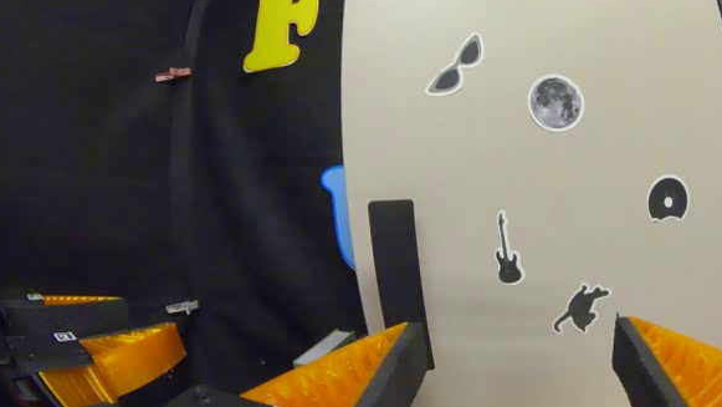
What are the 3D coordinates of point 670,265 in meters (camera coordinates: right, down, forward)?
(0.253, 0.073, 0.261)

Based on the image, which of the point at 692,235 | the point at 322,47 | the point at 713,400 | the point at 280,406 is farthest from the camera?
the point at 322,47

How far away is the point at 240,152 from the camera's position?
91.4 cm

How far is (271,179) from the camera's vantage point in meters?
0.89

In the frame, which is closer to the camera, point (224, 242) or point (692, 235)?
point (692, 235)

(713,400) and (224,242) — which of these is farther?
(224,242)

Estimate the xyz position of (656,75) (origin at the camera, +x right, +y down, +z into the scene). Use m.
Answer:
(0.238, -0.118, 0.244)

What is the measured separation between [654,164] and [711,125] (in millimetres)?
78

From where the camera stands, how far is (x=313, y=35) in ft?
2.75

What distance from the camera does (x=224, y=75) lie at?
945 mm

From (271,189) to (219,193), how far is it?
158 millimetres

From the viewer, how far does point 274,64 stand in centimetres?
89.4

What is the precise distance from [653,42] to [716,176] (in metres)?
0.15

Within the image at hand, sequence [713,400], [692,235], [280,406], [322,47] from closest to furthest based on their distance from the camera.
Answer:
1. [713,400]
2. [280,406]
3. [692,235]
4. [322,47]

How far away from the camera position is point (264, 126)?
896 mm

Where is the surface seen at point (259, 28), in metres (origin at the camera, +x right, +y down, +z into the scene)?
(-0.296, -0.474, 0.911)

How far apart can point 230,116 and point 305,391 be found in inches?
36.37

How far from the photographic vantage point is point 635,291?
26.9 cm

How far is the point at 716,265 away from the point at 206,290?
977 mm

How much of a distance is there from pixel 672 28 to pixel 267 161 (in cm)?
81.6

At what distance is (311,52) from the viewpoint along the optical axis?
842mm

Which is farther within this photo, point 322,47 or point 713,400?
point 322,47

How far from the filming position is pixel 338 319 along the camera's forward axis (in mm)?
845
